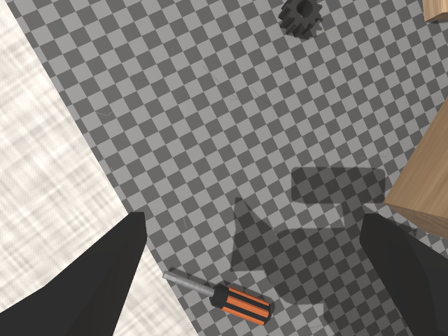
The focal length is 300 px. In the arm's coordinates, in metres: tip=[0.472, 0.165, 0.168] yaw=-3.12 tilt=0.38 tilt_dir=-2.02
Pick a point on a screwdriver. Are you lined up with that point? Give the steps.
Screwdriver: at (228, 299)
Where the gripper would land: (211, 186)
Gap right in the picture ≈ 0.011 m
Gap up in the picture ≈ -0.085 m
Picture right, in the arm's axes = (cos(yaw), sin(yaw)) = (cos(-3.12), sin(-3.12)) = (-1.000, -0.022)
Picture up, in the arm's axes = (-sin(yaw), cos(yaw)) = (0.022, -1.000)
Move = gap right × picture right + gap up × picture up = 0.011 × (-1.000, -0.022) + (-0.085) × (0.022, -1.000) = (-0.013, 0.085) m
New position = tip + move = (0.472, 0.165) + (-0.013, 0.085) = (0.459, 0.250) m
Distance to move = √((-0.013)² + 0.085²) = 0.086 m
Lined up (within 0.02 m)? 0.086 ≥ 0.02, so no
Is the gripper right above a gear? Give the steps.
Gear: at (296, 21)
Where the gripper would land: (211, 186)
Gap right in the picture ≈ 0.063 m
Gap up in the picture ≈ 0.126 m
Picture right, in the arm's axes = (cos(yaw), sin(yaw)) = (cos(-3.12), sin(-3.12)) = (-1.000, -0.022)
Picture up, in the arm's axes = (-sin(yaw), cos(yaw)) = (0.022, -1.000)
Move = gap right × picture right + gap up × picture up = 0.063 × (-1.000, -0.022) + 0.126 × (0.022, -1.000) = (-0.060, -0.127) m
New position = tip + move = (0.472, 0.165) + (-0.060, -0.127) = (0.412, 0.038) m
Distance to move = √((-0.060)² + (-0.127)²) = 0.140 m
Lined up (within 0.02 m)? 0.140 ≥ 0.02, so no
